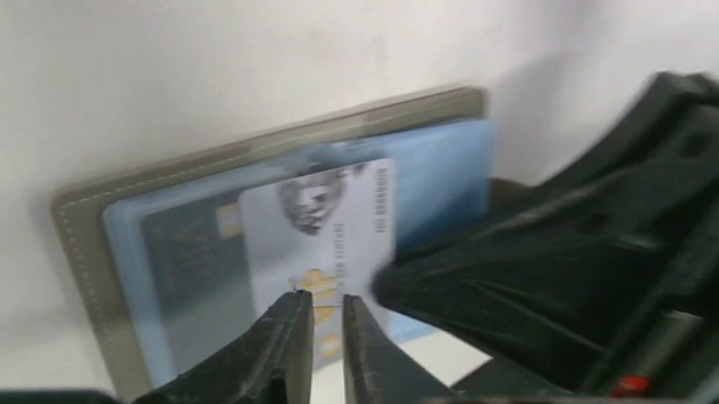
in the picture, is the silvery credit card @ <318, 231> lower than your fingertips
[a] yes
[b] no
b
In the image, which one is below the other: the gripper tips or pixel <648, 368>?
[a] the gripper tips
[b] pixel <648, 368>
b
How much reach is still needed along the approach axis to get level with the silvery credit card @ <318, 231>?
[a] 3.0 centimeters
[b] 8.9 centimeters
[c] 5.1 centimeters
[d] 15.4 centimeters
a
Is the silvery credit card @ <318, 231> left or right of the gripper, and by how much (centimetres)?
left: 0.3 centimeters
